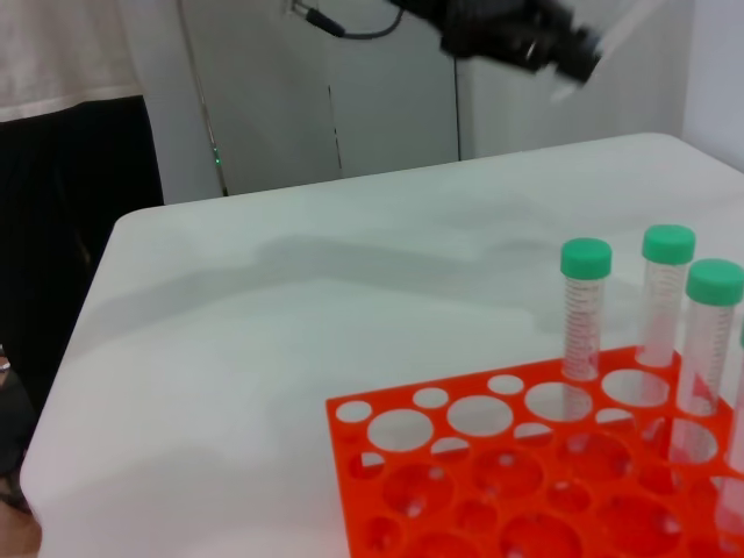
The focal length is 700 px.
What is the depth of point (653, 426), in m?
0.32
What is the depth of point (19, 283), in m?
1.02
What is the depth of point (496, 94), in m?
1.46
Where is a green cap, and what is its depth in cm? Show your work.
Pixel: (585, 256)
Opposite edges: (562, 259), (610, 259)
Span in pixels = 610 - 562 = 48 px
True span ≈ 2.0 cm
Depth = focal length * true span / span in pixels = 700 * 2.0 / 48 = 29.2 cm
